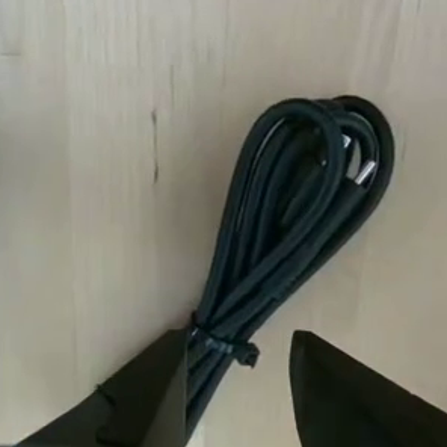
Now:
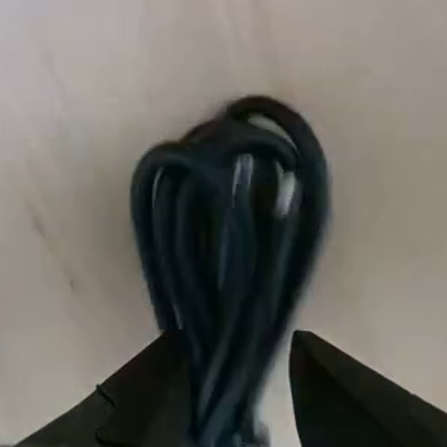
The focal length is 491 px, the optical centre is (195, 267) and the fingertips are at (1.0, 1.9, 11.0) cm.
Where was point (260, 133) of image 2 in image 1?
[356, 125]
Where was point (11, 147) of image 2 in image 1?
[167, 48]
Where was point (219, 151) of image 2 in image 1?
[336, 122]
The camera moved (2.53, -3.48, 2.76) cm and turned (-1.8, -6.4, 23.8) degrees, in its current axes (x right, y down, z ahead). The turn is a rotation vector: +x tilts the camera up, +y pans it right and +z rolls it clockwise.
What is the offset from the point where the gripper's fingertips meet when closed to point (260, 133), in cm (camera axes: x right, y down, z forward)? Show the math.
In image 1: (356, 125)
Lens distortion: small
Corrected for the turn = (356, 125) rotated by (1.8, 6.4, -23.8) degrees = (341, 36)
Parallax in y = 36 - 133 = -97 px
Pixels from centre = 36 - 267 = -231 px
Depth = (focal length * move down - pixels from centre * move ahead) / parallax = (491 * (-3.48) - (-231) * 2.76) / (-97) = (-1708.68 - (-637.56)) / (-97) = -1071.12 / (-97) = 11.0 cm
Right of the camera = (x - centre x) * depth / focal length = (260 - 195) * 11.0 / 491 = 1.5 cm
Down from the camera = (y - centre y) * depth / focal length = (133 - 267) * 11.0 / 491 = -3.0 cm
From the fingertips = (right, down, depth) - fingertips = (1.5, -3.0, 11.0) - (1.0, 1.9, 11.0) = (0.5, -4.9, 0.0) cm
If I closed now, would that point be between the fingertips? no
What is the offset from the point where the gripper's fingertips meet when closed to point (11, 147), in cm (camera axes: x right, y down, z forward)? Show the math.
In image 1: (167, 48)
Lens distortion: small
Corrected for the turn = (167, 48) rotated by (1.8, 6.4, -23.8) degrees = (131, 51)
Parallax in x = 131 - 11 = 120 px
Pixels from centre = 131 - 195 = -64 px
Depth = (focal length * move right - pixels from centre * move ahead) / parallax = (491 * 2.53 - (-64) * 2.76) / 120 = (1242.23 - (-176.64)) / 120 = 1418.87 / 120 = 11.8 cm
Right of the camera = (x - centre x) * depth / focal length = (11 - 195) * 11.8 / 491 = -4.4 cm
Down from the camera = (y - centre y) * depth / focal length = (147 - 267) * 11.8 / 491 = -2.9 cm
From the fingertips = (right, down, depth) - fingertips = (-4.4, -2.9, 11.8) - (1.0, 1.9, 11.0) = (-5.4, -4.8, 0.8) cm
If I closed now, would that point be between the fingertips? no
